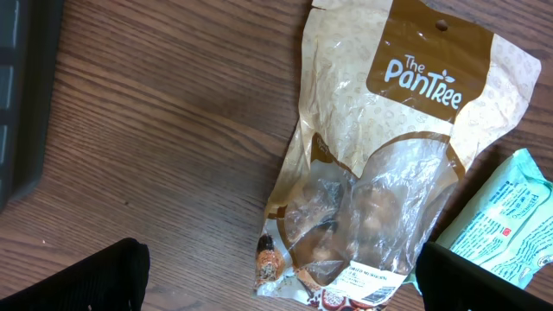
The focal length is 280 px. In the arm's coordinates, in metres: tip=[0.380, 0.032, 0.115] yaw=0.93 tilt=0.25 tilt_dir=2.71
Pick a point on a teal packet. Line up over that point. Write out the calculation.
Teal packet: pixel (498, 234)
Going straight down, the gripper lands at: (284, 168)
Gap right in the image ≈ 0.146 m
Gap up in the image ≈ -0.036 m
Image right, in the arm's axes = (cos(yaw), sin(yaw)) = (cos(0.93), sin(0.93)) = (0.598, 0.802)
Image up, in the arm's axes = (-sin(yaw), cos(yaw)) = (-0.802, 0.598)
Move = gap right × image right + gap up × image up = 0.146 × (0.598, 0.802) + (-0.036) × (-0.802, 0.598) = (0.116, 0.096) m
Goal = tip + move = (0.380, 0.032) + (0.116, 0.096) = (0.496, 0.128) m
Distance to move = √(0.116² + 0.096²) = 0.151 m
Lined up before moving (within 0.02 m)? 0.151 ≥ 0.02, so no
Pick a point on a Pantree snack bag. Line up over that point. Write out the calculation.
Pantree snack bag: pixel (417, 81)
Going straight down, the gripper lands at: (284, 168)
Gap right in the image ≈ 0.076 m
Gap up in the image ≈ 0.062 m
Image right, in the arm's axes = (cos(yaw), sin(yaw)) = (cos(0.93), sin(0.93)) = (0.598, 0.802)
Image up, in the arm's axes = (-sin(yaw), cos(yaw)) = (-0.802, 0.598)
Move = gap right × image right + gap up × image up = 0.076 × (0.598, 0.802) + 0.062 × (-0.802, 0.598) = (-0.004, 0.098) m
Goal = tip + move = (0.380, 0.032) + (-0.004, 0.098) = (0.376, 0.130) m
Distance to move = √((-0.004)² + 0.098²) = 0.098 m
Lined up before moving (within 0.02 m)? 0.098 ≥ 0.02, so no
